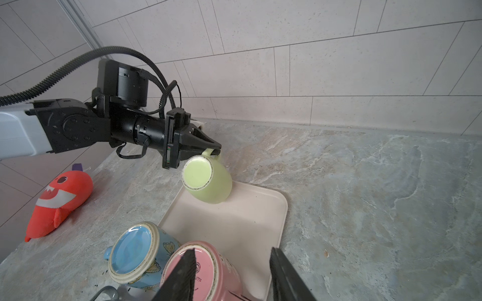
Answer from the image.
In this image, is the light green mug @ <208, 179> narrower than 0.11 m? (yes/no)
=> yes
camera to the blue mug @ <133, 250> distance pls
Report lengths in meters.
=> The scene depth at the blue mug @ <133, 250> is 0.26 m.
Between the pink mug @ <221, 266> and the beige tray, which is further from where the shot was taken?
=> Of the beige tray and the pink mug @ <221, 266>, the camera is farther from the beige tray.
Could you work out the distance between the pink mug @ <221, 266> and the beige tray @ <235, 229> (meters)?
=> Measured point to point, the pink mug @ <221, 266> and the beige tray are 0.14 m apart.
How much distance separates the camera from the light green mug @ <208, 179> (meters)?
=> Along the camera's viewing axis, the light green mug @ <208, 179> is 0.30 m out.
